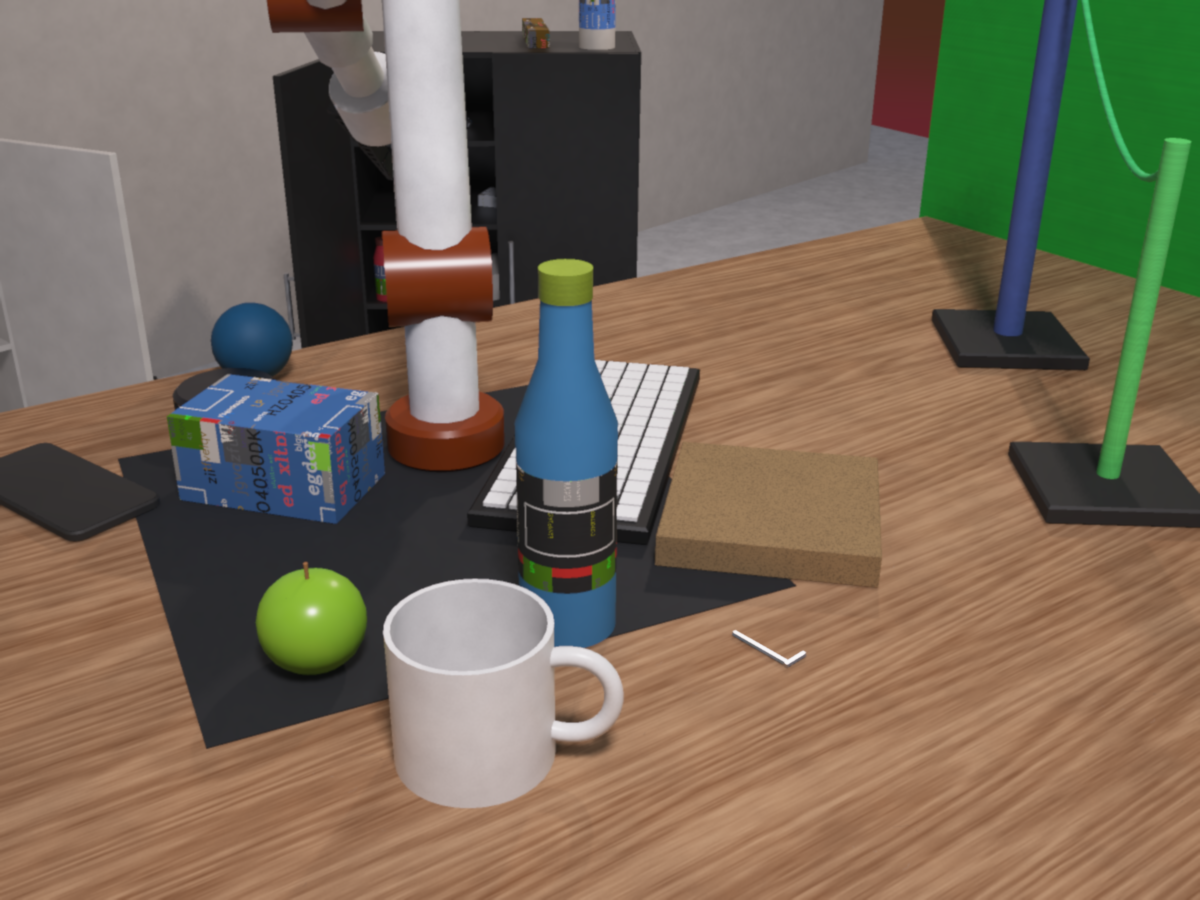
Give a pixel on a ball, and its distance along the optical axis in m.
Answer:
(252,338), 1.078 m

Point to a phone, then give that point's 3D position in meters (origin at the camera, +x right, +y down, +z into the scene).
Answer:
[69,492], at (-0.390, 0.031, 0.909)

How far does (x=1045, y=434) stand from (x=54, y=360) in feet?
5.417

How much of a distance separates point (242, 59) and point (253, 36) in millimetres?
67

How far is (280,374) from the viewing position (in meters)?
1.138

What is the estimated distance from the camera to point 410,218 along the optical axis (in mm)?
901

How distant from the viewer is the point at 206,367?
337.8cm

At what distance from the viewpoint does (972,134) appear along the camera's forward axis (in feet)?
5.075

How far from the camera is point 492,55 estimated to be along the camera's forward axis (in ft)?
8.227

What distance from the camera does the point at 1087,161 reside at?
1423 millimetres

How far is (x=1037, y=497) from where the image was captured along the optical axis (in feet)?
2.997

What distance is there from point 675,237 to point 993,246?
3.064 meters

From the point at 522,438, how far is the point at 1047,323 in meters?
0.730

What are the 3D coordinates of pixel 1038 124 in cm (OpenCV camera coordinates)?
(39.4, -29.2, 111.0)

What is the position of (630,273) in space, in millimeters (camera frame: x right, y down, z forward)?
(67, -389, 2721)

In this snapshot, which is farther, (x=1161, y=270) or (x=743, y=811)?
(x=1161, y=270)

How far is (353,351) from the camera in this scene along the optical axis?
1.191 meters

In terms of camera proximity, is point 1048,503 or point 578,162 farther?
point 578,162

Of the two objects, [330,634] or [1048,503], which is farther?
[1048,503]
